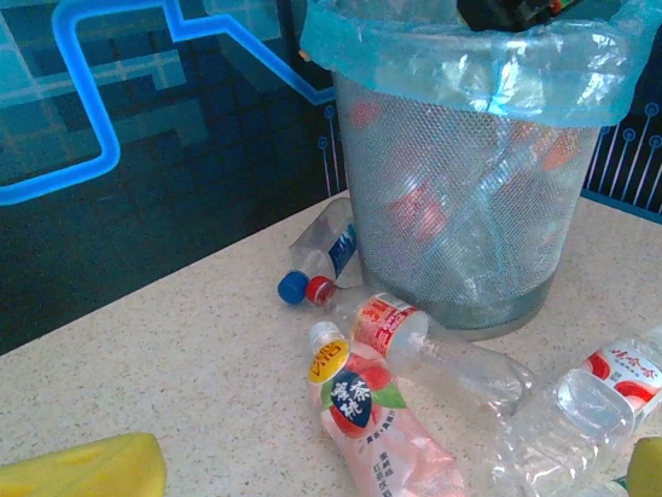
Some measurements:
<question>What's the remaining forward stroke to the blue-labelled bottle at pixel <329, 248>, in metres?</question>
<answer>Roughly 0.420 m.</answer>
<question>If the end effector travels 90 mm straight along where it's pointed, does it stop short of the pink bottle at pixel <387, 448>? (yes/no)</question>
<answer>Yes.</answer>
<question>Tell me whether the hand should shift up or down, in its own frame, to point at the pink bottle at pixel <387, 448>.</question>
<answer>Down.</answer>
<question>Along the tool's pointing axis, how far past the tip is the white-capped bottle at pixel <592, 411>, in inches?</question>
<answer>Roughly 7.9 in.</answer>
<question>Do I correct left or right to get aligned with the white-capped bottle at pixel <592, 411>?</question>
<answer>Right.</answer>
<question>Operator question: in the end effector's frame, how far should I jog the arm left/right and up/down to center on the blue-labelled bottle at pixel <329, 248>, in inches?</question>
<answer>2.9 in left, then 4.9 in down.</answer>
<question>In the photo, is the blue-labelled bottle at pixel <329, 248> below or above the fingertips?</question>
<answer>Above.</answer>
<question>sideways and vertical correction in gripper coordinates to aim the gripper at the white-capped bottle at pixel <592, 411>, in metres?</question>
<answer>0.147 m right, then 0.164 m down.</answer>
